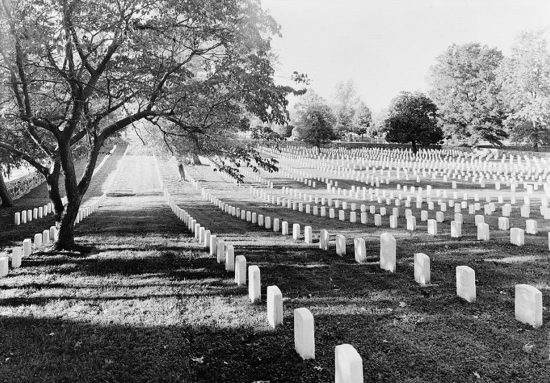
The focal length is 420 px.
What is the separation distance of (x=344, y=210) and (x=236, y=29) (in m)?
9.76

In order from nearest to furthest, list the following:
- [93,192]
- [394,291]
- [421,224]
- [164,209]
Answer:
1. [394,291]
2. [421,224]
3. [164,209]
4. [93,192]

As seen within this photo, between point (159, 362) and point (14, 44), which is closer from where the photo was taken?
point (159, 362)

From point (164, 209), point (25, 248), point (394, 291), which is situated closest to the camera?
point (394, 291)

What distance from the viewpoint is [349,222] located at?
1413 cm

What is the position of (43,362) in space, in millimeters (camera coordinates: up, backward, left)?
(-1684, -4117, 2285)

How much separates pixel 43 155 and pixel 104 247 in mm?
3790

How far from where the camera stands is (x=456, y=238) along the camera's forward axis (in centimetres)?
992

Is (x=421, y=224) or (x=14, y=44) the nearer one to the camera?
(x=14, y=44)

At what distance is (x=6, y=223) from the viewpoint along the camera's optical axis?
1491 cm

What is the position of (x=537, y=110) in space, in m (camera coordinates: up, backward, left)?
(8.85, -45.50, -28.62)

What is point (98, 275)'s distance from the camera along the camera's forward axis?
293 inches

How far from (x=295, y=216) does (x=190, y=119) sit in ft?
21.7

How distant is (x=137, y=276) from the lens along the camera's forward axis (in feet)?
24.0

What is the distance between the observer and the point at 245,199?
22438 mm

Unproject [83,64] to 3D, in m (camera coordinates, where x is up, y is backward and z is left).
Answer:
(2.75, -9.07, 4.17)

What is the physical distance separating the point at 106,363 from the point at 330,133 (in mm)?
54769

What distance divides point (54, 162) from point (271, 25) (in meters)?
5.96

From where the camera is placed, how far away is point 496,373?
3842 millimetres

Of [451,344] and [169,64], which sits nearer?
[451,344]

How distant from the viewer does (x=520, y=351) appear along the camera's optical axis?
13.9 feet

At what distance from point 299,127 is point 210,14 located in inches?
1988

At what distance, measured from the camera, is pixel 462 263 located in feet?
24.4
